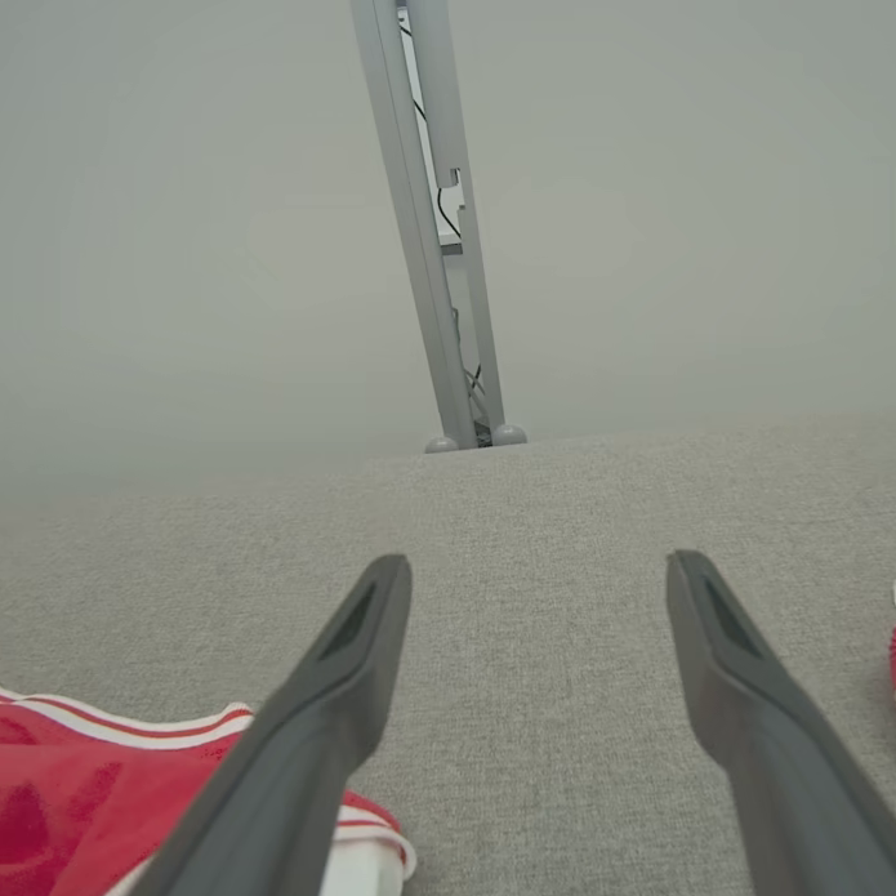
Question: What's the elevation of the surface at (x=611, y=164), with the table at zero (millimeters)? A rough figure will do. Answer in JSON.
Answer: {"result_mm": 142}

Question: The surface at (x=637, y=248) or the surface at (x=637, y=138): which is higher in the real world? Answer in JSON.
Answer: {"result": "surface at (x=637, y=138)"}

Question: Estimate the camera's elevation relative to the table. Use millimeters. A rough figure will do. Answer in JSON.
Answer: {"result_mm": 173}

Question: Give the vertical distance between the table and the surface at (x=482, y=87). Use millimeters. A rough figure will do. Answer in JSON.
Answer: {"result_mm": 213}

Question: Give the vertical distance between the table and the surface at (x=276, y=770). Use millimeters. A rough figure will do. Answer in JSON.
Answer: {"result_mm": 119}

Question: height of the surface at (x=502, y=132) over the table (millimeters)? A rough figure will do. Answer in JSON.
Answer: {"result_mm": 177}

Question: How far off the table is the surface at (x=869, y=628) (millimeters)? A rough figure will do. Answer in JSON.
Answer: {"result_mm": 0}

